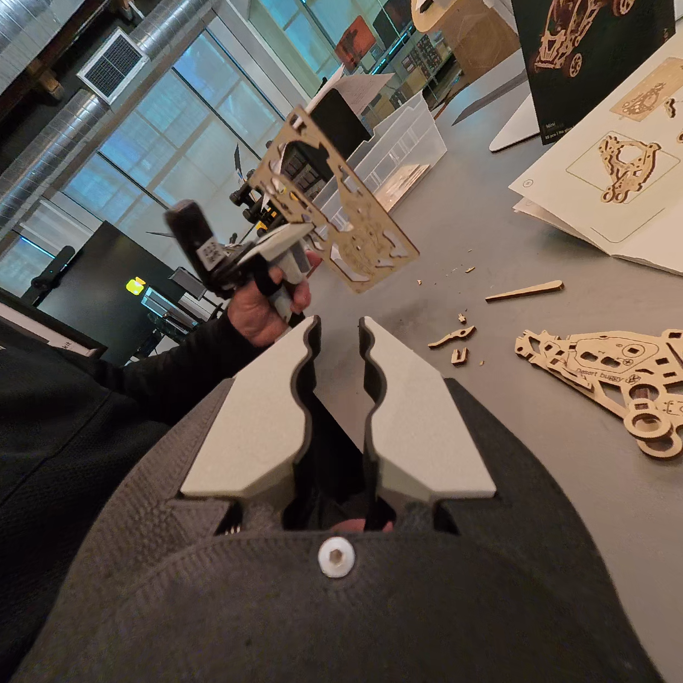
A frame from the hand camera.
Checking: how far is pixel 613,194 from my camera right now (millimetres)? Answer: 197mm.
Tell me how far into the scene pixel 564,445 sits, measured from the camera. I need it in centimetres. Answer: 14.8cm.
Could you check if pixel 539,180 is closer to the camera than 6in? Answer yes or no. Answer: No.
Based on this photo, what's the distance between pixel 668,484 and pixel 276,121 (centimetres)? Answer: 596.0cm.
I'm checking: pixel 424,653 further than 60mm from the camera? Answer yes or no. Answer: No.
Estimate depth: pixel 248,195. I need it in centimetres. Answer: 130.5cm.
